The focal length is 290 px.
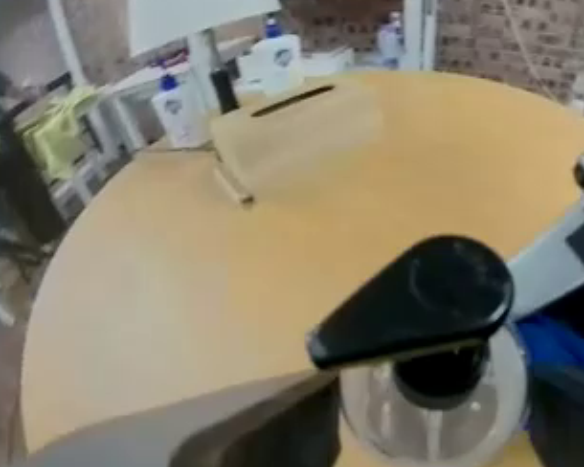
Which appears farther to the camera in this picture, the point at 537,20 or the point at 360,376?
the point at 537,20

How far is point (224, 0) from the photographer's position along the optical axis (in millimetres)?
316

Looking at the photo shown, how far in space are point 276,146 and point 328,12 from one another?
147.3 cm

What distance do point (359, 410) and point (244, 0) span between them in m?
0.428

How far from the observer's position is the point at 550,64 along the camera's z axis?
2.994ft

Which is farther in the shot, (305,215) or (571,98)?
(571,98)

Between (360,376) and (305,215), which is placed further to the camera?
(305,215)

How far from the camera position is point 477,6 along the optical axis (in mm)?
957

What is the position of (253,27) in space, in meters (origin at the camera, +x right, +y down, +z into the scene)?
(-0.321, -1.208, 1.626)

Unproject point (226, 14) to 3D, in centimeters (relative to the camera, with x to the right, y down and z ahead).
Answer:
(-9.9, -25.5, 32.1)

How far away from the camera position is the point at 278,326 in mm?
260

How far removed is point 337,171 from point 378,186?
2.70 inches

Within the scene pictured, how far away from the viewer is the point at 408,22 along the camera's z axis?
2.485ft

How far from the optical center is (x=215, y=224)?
0.389m

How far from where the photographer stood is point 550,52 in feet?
2.878

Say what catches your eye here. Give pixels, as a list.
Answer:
- clear soap dispenser (416, 299)

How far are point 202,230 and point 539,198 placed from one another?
421 mm

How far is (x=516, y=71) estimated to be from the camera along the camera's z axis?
1.044 meters
